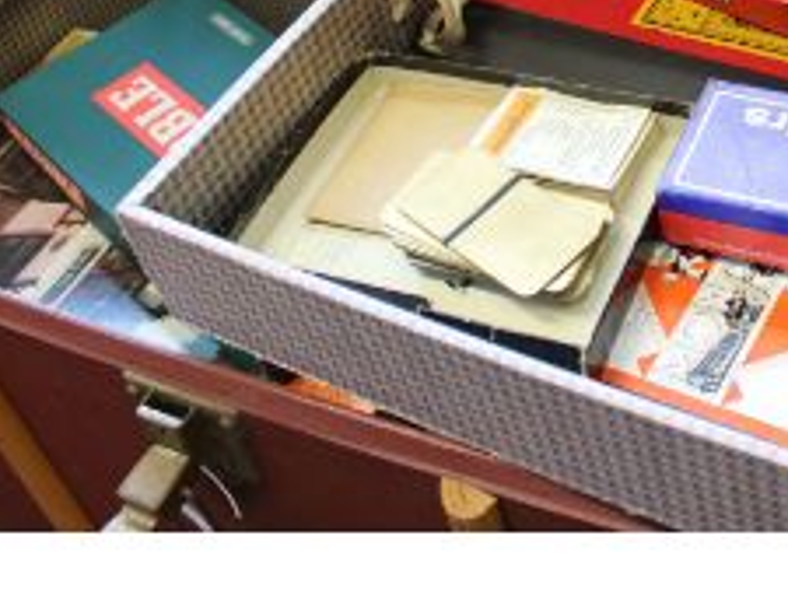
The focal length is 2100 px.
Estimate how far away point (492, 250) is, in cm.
93.5
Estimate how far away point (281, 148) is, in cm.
101.0
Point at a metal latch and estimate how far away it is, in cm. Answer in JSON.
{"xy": [183, 460], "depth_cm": 96.0}
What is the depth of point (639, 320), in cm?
94.5
